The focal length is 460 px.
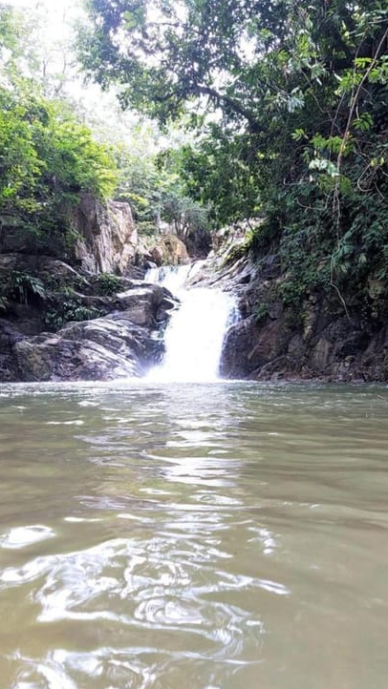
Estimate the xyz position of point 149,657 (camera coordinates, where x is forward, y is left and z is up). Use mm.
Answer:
(862, 85, -603)

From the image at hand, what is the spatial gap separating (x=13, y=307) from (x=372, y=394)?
11.1 metres

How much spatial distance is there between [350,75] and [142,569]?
7.37m

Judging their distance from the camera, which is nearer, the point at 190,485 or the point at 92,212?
the point at 190,485

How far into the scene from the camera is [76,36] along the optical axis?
11.7m

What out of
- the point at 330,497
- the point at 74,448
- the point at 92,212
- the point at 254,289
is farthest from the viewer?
the point at 92,212

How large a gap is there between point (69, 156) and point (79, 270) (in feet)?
11.8

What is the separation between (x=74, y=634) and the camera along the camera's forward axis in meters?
0.94

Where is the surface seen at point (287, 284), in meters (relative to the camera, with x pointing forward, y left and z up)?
(11.46, -2.28, 1.45)

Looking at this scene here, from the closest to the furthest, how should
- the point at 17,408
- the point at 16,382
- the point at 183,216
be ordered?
the point at 17,408
the point at 16,382
the point at 183,216

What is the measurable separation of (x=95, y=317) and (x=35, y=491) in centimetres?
1294

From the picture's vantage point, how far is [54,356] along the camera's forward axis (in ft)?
37.8

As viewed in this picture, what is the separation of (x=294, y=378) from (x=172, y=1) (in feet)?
28.6

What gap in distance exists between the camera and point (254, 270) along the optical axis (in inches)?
582

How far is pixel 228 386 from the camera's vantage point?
28.1 ft

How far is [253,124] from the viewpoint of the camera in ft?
37.4

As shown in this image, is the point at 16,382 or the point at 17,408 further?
the point at 16,382

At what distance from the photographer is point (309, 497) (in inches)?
72.3

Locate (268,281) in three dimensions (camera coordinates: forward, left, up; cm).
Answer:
(1342, -212, 181)

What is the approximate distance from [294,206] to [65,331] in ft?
22.2

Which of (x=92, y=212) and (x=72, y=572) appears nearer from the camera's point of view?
(x=72, y=572)

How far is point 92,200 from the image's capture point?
56.3 ft

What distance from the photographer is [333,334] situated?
432 inches
